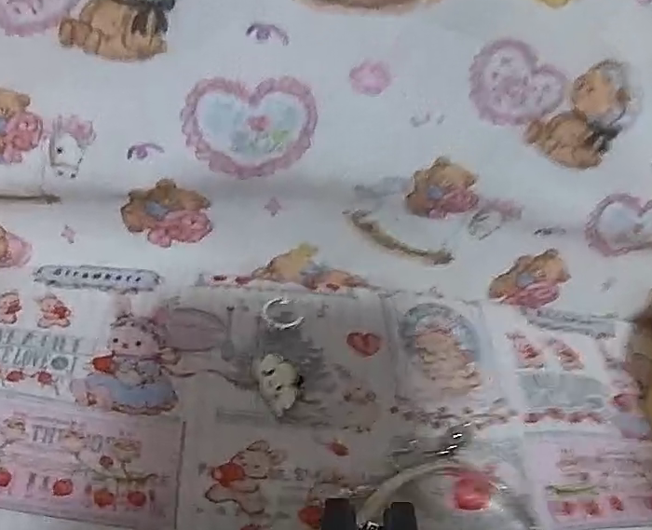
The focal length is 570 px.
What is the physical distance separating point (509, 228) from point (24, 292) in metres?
0.16

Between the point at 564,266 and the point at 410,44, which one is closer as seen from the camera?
the point at 410,44

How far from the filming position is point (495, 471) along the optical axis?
0.497ft

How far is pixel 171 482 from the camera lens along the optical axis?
0.13 meters

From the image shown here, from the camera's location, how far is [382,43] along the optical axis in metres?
0.14

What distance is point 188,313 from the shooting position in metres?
0.18

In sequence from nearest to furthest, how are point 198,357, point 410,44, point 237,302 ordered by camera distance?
point 410,44, point 198,357, point 237,302

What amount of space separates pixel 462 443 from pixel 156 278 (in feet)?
0.37

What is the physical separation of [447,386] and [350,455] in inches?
1.67

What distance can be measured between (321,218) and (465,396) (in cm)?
7.2

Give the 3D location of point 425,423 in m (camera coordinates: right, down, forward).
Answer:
(0.029, 0.046, 0.161)

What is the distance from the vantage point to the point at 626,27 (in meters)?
0.14

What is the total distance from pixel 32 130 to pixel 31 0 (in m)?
0.04

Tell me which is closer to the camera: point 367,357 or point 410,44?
point 410,44

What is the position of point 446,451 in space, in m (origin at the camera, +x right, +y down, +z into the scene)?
(0.034, 0.053, 0.155)

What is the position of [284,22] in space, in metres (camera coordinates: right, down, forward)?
(-0.011, -0.062, 0.137)

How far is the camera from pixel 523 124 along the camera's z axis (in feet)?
0.52

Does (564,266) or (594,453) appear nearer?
(594,453)

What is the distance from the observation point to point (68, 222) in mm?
177

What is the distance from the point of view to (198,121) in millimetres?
152

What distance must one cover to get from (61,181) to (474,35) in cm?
12.3

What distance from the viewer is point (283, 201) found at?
0.17 m

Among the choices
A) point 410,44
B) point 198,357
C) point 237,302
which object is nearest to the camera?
point 410,44
